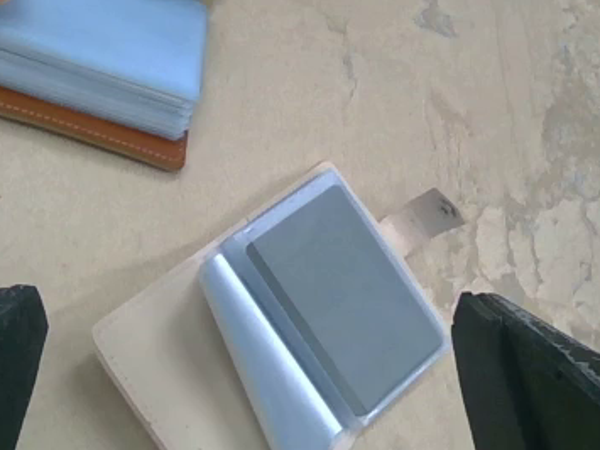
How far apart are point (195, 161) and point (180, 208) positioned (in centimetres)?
2.4

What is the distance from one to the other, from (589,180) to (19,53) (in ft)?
1.152

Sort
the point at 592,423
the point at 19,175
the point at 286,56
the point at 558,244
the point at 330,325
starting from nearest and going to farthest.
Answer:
the point at 592,423
the point at 19,175
the point at 330,325
the point at 286,56
the point at 558,244

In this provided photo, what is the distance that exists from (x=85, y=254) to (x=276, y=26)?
6.30 inches

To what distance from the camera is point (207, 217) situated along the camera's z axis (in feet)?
1.045

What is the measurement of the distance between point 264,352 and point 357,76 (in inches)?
6.63

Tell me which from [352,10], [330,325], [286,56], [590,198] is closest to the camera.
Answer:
[330,325]

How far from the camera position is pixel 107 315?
0.264m

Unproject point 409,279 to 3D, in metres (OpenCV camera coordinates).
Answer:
(0.049, 0.024, 0.333)

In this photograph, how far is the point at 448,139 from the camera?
412mm

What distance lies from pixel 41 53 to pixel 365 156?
0.170 meters

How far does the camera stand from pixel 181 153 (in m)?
0.313

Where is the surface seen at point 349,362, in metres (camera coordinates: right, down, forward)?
(0.020, 0.057, 0.309)

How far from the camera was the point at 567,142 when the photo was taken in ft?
1.527

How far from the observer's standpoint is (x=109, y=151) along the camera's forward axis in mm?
304

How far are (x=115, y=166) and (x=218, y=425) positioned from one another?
0.372ft

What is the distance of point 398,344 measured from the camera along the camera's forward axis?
0.319m

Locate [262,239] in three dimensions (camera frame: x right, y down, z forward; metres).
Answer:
(-0.016, 0.006, 0.305)

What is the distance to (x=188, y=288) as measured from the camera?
302mm

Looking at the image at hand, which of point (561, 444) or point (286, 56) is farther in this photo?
point (286, 56)

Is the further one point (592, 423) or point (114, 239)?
point (114, 239)

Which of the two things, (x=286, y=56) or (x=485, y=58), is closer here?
(x=286, y=56)

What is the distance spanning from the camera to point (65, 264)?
281mm
